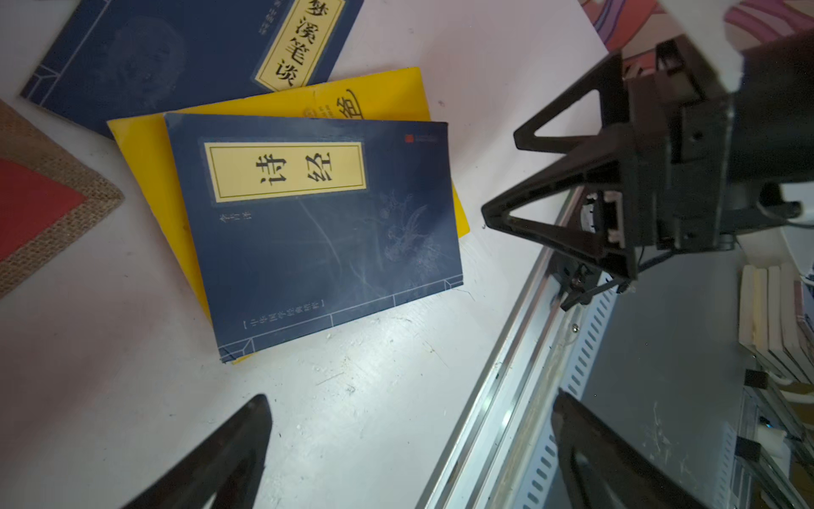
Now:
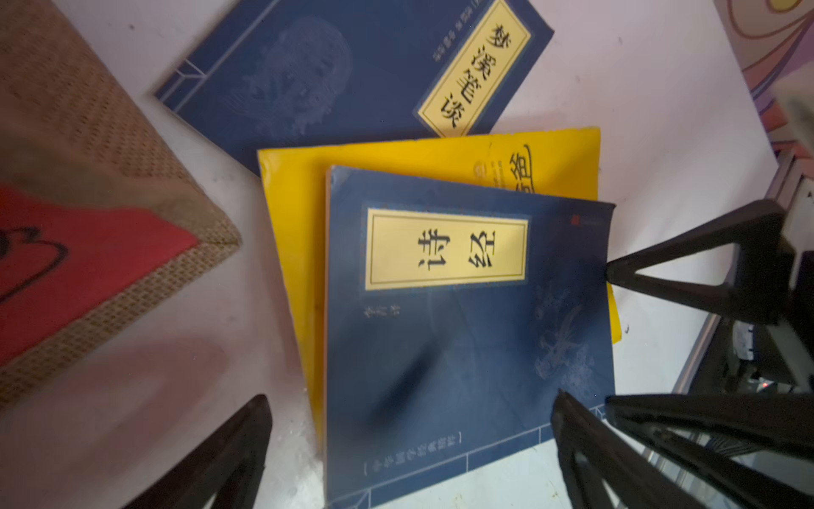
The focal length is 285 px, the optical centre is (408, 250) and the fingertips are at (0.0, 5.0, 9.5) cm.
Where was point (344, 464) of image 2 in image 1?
[226, 323]
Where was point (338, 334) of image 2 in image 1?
[201, 235]
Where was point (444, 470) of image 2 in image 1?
[313, 324]
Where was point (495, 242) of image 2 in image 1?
[331, 161]
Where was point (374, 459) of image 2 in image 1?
[251, 318]
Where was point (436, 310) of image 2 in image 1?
[284, 214]
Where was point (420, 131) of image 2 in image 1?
[260, 92]
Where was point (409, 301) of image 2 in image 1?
[258, 209]
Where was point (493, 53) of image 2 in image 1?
[314, 21]
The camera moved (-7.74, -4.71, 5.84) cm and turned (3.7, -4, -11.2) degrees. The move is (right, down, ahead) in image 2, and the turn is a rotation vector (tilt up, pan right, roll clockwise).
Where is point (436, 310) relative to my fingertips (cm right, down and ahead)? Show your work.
Same point in image 1: (284, 214)
Lens distortion: small
Corrected for the turn = (284, 214) rotated by (-3.7, 4, 11.2) degrees = (315, 213)
Parallax in x = 315 - 436 = -121 px
Pixels from centre = 315 - 408 = -93 px
Depth = (focal length * move right - pixels from centre * move ahead) / parallax = (285 * (-7.74) - (-93) * 5.84) / (-121) = (-2205.9 - (-543.12)) / (-121) = -1662.78 / (-121) = 13.7 cm
Right of the camera ≈ 1.4 cm
Down from the camera ≈ 2.7 cm
Offset = (right, down, depth) - fingertips = (1.4, 2.7, 13.7) - (0.0, 5.0, 9.5) = (1.4, -2.3, 4.2) cm
Between the fingers? no
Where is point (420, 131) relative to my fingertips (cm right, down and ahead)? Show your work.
Same point in image 1: (260, 92)
Lens distortion: small
Corrected for the turn = (260, 92) rotated by (-3.7, 4, 11.2) degrees = (318, 97)
Parallax in x = 318 - 420 = -102 px
Pixels from centre = 318 - 408 = -90 px
Depth = (focal length * move right - pixels from centre * move ahead) / parallax = (285 * (-7.74) - (-90) * 5.84) / (-102) = (-2205.9 - (-525.6)) / (-102) = -1680.3 / (-102) = 16.5 cm
Right of the camera ≈ 0.7 cm
Down from the camera ≈ -6.5 cm
Offset = (right, down, depth) - fingertips = (0.7, -6.5, 16.5) - (0.0, 5.0, 9.5) = (0.7, -11.5, 7.0) cm
Between the fingers? no
